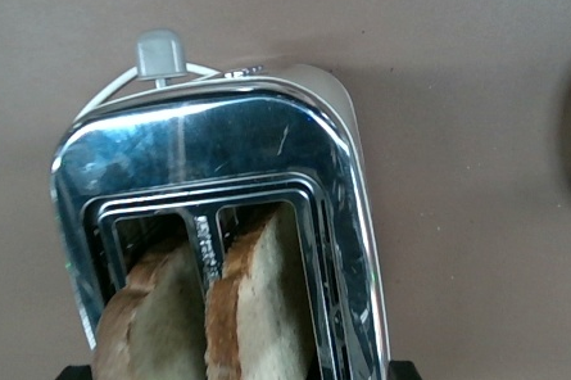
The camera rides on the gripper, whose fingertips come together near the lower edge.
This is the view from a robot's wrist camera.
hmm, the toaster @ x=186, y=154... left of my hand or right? Left, judging by the image.
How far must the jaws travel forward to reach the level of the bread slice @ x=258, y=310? Approx. 2.3 inches.
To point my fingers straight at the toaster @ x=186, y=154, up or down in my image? Up, in the camera frame.
